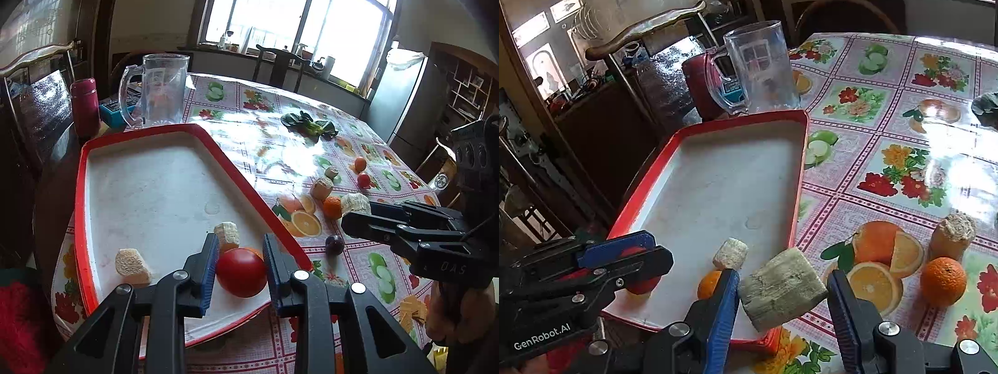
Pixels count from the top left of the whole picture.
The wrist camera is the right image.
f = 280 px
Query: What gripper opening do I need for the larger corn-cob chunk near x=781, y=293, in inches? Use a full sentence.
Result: The true width of the larger corn-cob chunk near x=781, y=293 is 1.3 inches.
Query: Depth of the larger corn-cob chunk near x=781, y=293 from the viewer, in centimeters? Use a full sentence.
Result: The larger corn-cob chunk near x=781, y=293 sits 10.9 centimeters from the camera.
